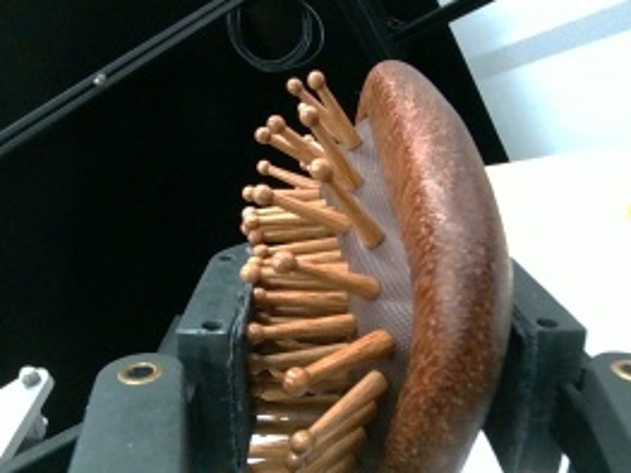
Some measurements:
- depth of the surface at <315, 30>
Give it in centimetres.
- 148.8 centimetres.
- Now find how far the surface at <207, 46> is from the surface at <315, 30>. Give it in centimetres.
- 31.7 centimetres.
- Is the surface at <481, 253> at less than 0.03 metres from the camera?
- No.
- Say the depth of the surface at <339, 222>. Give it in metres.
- 0.099 metres.
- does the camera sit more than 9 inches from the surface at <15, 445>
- No.
